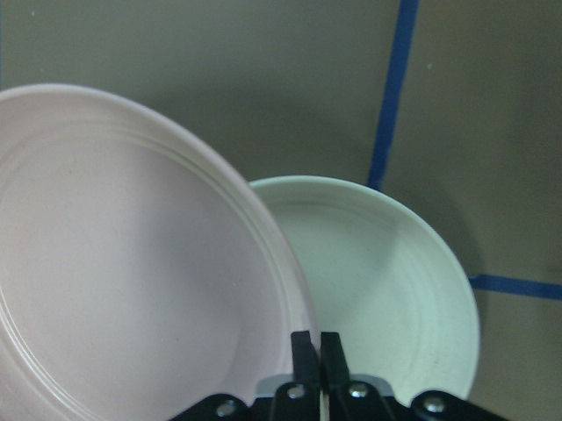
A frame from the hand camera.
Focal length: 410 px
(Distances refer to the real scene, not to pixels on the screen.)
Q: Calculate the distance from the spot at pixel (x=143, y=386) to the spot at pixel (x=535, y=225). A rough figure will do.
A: 23 cm
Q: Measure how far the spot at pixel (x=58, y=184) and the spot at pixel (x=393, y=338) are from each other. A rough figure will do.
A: 20 cm
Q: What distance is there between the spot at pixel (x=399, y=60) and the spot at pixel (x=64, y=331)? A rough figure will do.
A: 22 cm
